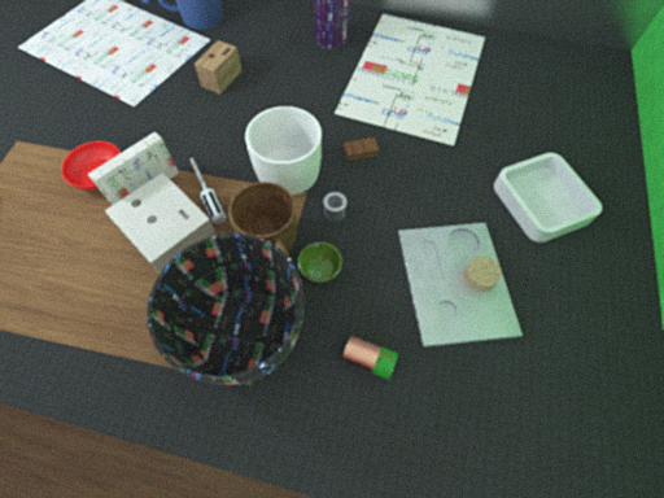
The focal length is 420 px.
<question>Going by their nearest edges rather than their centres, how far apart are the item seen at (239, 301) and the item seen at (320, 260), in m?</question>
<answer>Roughly 0.033m</answer>
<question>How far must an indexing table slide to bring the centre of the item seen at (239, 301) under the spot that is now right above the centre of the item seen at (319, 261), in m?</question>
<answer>Roughly 0.133m</answer>
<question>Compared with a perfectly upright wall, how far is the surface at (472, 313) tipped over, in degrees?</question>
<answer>Roughly 90°</answer>
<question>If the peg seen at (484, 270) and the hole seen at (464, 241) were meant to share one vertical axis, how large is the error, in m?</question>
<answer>Roughly 0.056m</answer>
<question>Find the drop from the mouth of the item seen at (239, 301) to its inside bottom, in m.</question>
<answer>Roughly 0.106m</answer>
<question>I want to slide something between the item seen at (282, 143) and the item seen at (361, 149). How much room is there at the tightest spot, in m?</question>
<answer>Roughly 0.046m</answer>
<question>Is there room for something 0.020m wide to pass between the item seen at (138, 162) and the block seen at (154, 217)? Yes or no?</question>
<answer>No</answer>
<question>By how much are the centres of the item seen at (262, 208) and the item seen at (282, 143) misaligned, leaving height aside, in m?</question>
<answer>Roughly 0.126m</answer>
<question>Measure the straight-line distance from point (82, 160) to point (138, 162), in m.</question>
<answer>Roughly 0.140m</answer>
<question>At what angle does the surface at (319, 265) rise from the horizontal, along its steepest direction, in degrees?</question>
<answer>Roughly 1°</answer>
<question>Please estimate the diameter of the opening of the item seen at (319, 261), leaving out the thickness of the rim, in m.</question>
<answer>Roughly 0.055m</answer>
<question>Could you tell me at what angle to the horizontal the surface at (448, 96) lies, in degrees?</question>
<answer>Roughly 0°</answer>
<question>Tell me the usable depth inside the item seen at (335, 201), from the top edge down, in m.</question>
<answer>Roughly 0.025m</answer>
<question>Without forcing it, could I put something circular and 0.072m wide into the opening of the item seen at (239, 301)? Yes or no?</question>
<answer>Yes</answer>
